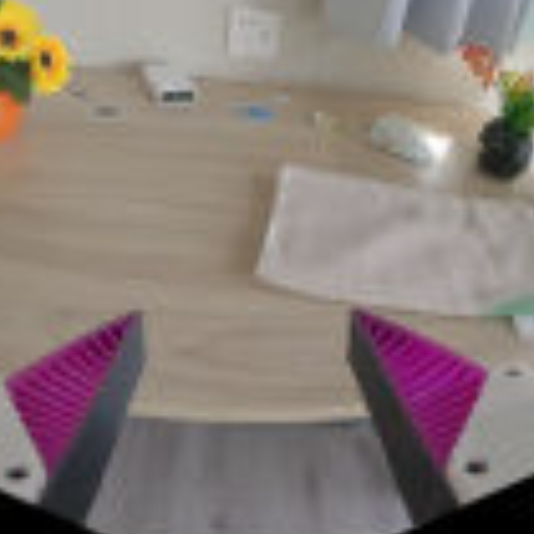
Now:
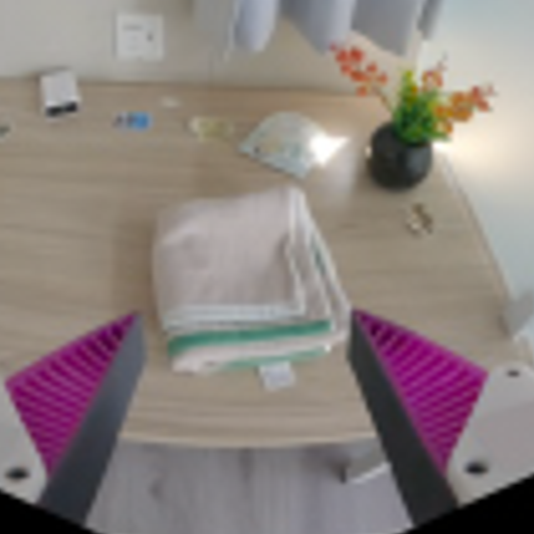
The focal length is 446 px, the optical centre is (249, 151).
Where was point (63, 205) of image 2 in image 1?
[211, 183]
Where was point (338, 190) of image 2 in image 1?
[453, 180]
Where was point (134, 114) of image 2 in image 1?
[252, 106]
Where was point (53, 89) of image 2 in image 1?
[162, 77]
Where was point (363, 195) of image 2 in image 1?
[476, 184]
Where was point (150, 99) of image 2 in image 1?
[262, 95]
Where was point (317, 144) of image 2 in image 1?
[430, 142]
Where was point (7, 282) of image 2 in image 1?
[169, 257]
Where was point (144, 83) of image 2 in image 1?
[250, 82]
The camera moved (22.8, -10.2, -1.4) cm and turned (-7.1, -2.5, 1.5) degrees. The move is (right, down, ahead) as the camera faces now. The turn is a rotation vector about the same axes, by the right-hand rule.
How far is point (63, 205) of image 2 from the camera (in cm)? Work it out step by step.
In image 1: (211, 183)
Lens distortion: too large to triangulate
Estimated depth ≈ 56.3 cm
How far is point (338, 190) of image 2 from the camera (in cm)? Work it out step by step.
In image 1: (453, 180)
Lens distortion: too large to triangulate
Estimated depth ≈ 63.6 cm
